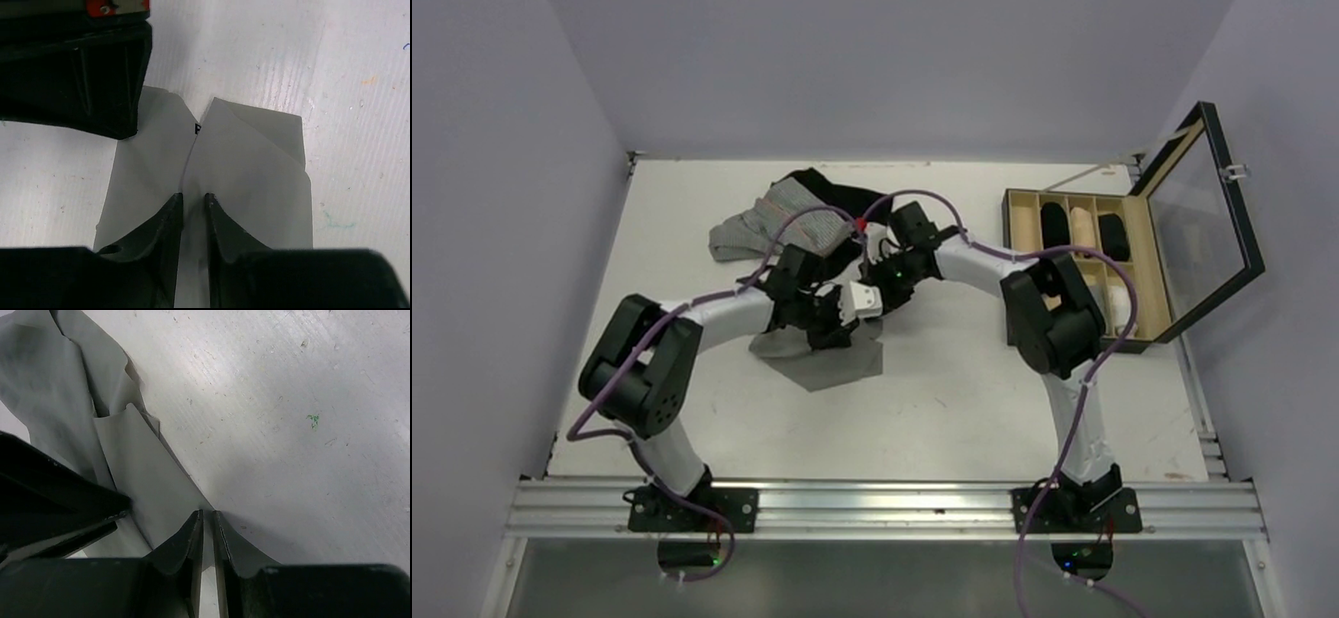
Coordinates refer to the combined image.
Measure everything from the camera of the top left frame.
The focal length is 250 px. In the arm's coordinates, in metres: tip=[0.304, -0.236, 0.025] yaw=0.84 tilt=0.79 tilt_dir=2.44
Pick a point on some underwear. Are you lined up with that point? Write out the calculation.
Underwear: pixel (243, 167)
Going straight down, the gripper lands at: (196, 193)
Gap right in the picture ≈ 0.030 m
Gap up in the picture ≈ 0.017 m
Picture right, in the arm's axes = (cos(yaw), sin(yaw)) = (cos(0.84), sin(0.84)) = (0.667, 0.745)
Picture up, in the arm's axes = (-sin(yaw), cos(yaw)) = (-0.745, 0.667)
Move = gap right * picture right + gap up * picture up = 0.030 * (0.667, 0.745) + 0.017 * (-0.745, 0.667) = (0.007, 0.034) m
Target = tip + move = (0.304, -0.236) + (0.007, 0.034) = (0.311, -0.202) m
Distance to move = sqrt(0.007^2 + 0.034^2) = 0.035 m
Lined up (within 0.02 m)? 0.035 >= 0.02, so no
